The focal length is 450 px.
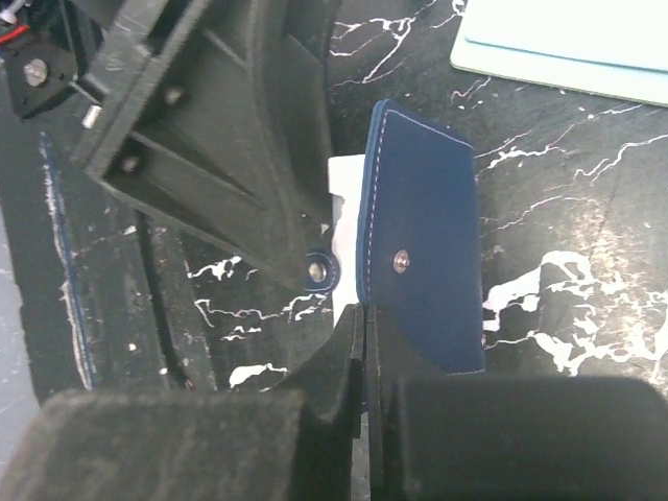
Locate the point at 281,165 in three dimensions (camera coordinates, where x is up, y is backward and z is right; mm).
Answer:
(29, -157, -18)

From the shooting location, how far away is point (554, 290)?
0.198m

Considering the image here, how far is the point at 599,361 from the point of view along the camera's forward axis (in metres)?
0.188

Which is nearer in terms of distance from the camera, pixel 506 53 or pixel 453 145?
pixel 453 145

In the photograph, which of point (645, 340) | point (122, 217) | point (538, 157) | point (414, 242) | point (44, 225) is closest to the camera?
point (414, 242)

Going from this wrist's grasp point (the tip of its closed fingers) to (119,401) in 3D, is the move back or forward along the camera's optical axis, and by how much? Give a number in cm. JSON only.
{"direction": "back", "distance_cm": 11.5}

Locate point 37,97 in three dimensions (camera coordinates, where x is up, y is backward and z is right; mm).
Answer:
(112, -350, -216)

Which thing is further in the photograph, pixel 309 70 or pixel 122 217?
pixel 122 217

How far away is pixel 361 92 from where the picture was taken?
0.800 feet

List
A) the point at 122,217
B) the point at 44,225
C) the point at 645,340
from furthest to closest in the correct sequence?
the point at 44,225 > the point at 122,217 > the point at 645,340

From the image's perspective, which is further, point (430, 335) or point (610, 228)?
point (610, 228)

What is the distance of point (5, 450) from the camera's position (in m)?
0.350

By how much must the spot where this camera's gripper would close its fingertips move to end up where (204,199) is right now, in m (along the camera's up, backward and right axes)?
(0.037, -0.019, -0.052)

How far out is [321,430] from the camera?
0.043m

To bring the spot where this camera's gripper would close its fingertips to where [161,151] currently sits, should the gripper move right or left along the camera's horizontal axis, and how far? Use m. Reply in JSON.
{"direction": "left", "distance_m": 0.061}

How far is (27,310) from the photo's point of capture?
13.67 inches

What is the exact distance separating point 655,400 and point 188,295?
0.929 ft

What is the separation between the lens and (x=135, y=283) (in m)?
0.311

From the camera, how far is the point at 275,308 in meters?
0.260

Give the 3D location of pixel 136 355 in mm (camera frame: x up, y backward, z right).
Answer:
(-69, -307, -129)

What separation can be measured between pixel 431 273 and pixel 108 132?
0.117m

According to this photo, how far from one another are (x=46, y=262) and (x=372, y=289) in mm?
294

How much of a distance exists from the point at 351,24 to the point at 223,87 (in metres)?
0.133

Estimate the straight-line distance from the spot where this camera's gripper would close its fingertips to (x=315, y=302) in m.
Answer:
0.102

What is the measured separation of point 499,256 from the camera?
20.9 cm

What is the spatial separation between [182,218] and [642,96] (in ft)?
0.638

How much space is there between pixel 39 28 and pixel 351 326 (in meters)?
0.370
